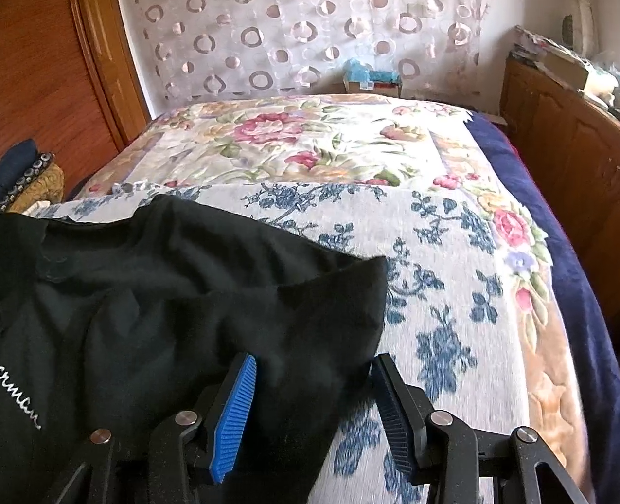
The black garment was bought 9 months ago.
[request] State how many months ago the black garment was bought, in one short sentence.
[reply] The black garment was bought 9 months ago.
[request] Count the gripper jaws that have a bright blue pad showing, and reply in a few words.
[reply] Just one
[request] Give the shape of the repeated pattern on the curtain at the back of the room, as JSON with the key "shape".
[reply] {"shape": "circle"}
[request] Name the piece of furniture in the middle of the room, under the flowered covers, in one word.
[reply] Bed
[request] Which of point [475, 97] or point [275, 324] is the shorter distance from the camera?
[reply] point [275, 324]
